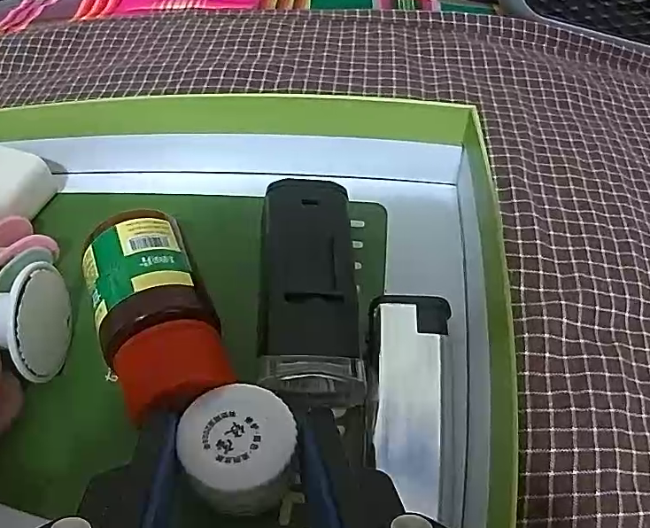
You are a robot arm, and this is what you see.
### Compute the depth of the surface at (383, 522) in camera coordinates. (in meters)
Maybe 0.081 m.

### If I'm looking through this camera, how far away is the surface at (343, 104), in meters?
Its depth is about 0.168 m.

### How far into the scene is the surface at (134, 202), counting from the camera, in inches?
Around 7.3 in.

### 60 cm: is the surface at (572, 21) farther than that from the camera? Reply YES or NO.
NO.

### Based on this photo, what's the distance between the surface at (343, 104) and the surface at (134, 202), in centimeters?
Approximately 8.2 cm.

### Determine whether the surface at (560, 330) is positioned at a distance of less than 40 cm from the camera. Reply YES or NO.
YES.

